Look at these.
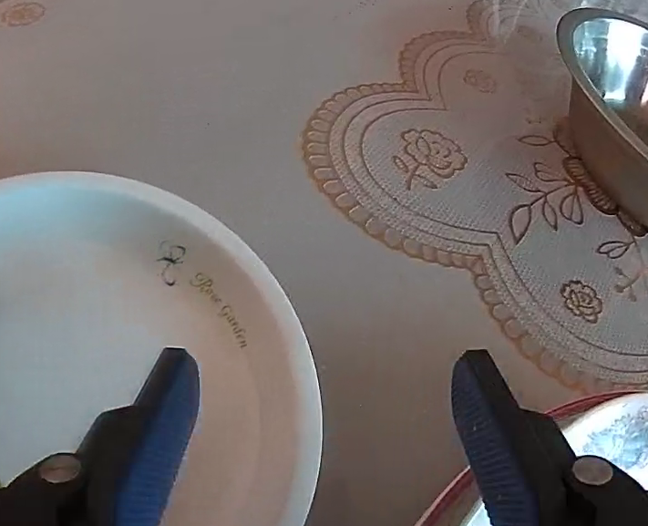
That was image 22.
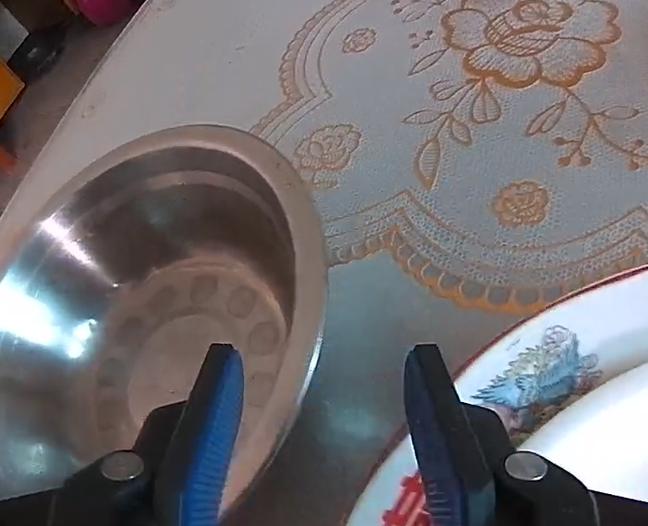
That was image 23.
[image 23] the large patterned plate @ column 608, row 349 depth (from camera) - 5.0 in
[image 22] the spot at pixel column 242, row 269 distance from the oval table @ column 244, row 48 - 6.2 in
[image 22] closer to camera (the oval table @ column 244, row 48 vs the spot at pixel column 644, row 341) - the spot at pixel column 644, row 341
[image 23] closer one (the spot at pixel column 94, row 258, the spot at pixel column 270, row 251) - the spot at pixel column 270, row 251
